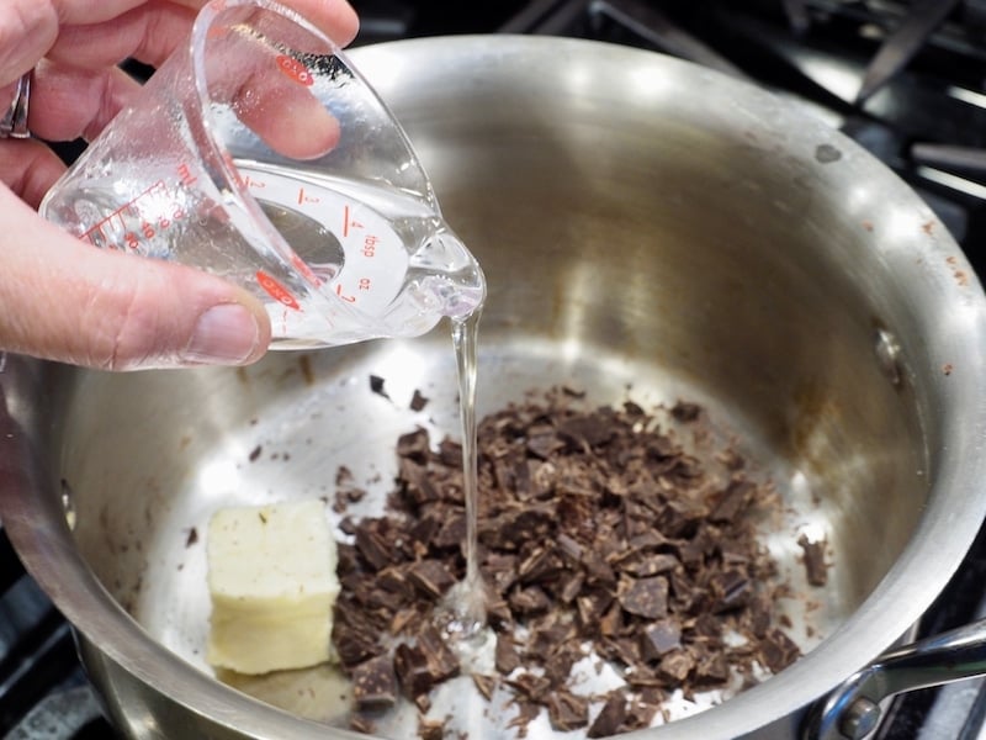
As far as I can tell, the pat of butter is 16.0 inches from the camera.
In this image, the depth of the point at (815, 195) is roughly 16.7 inches.
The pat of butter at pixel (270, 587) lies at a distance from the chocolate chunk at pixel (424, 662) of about 1.6 inches.
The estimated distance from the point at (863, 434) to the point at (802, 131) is 3.0 inches.
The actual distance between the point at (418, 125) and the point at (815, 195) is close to 4.1 inches.
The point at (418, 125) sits 17.7 inches from the camera.
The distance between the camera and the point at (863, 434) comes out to 16.7 inches.
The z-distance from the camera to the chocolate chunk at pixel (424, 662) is 15.9 inches.
